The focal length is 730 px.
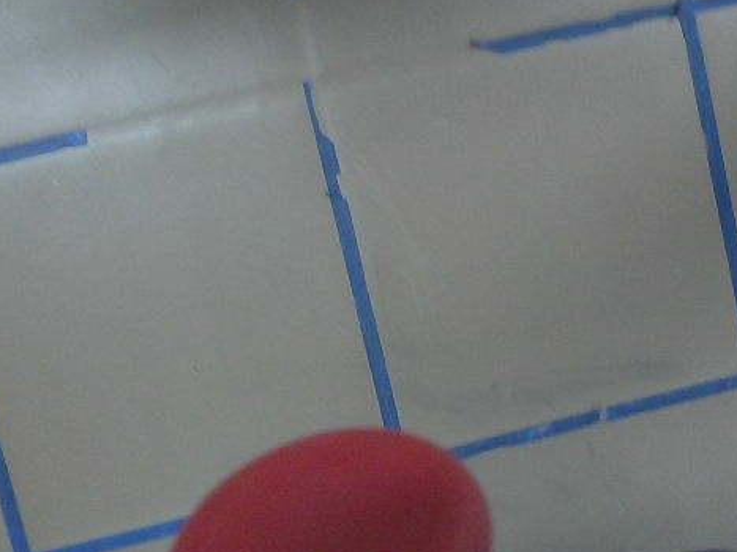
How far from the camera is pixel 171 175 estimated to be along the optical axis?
0.435 metres

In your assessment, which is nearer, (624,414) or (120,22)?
(120,22)

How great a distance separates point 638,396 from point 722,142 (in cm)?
16.8

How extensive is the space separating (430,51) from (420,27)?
1.5 cm

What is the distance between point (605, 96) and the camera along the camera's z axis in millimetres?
458

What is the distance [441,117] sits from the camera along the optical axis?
1.472ft

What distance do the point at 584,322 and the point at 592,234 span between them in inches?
2.19

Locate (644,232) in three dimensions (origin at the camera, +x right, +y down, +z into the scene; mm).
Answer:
(173, -27, 466)

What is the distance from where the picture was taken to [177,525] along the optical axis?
0.452m

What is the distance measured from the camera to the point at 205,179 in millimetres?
437

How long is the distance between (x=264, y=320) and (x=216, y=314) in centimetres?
2.9

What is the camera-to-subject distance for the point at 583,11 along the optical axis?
1.486 ft

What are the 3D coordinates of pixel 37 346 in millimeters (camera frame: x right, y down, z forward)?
(-199, 42, 434)

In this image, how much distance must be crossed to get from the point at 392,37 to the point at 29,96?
218mm

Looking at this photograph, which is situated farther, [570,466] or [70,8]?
[570,466]

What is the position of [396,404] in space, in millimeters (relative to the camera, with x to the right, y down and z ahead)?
(18, 80, 458)

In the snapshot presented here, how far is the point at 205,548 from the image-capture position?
125 mm

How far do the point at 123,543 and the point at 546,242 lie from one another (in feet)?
1.051

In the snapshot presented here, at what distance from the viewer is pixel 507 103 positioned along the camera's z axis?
45.2 centimetres

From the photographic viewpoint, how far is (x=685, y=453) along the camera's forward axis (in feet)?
1.569
